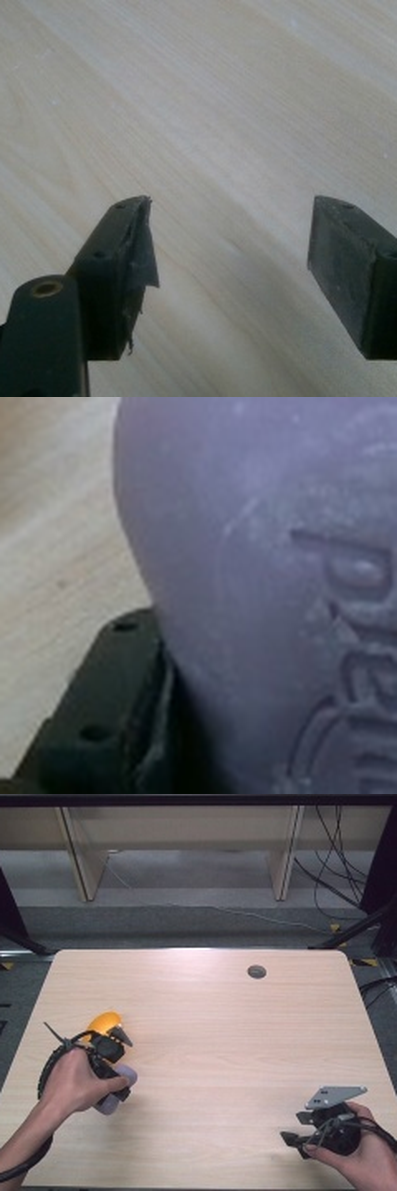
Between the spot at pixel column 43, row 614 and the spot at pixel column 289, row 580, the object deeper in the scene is the spot at pixel column 43, row 614.
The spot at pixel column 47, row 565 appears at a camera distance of 16.3 centimetres.
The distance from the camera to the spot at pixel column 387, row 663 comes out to 7.3 centimetres.
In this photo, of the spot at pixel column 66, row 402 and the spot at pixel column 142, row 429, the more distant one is the spot at pixel column 66, row 402.
